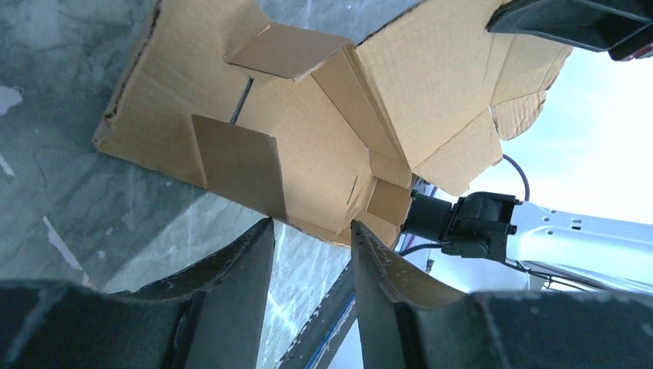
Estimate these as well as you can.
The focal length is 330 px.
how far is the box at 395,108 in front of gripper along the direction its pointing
That'd be 79 millimeters.
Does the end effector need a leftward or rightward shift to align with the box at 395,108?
Looks like right.
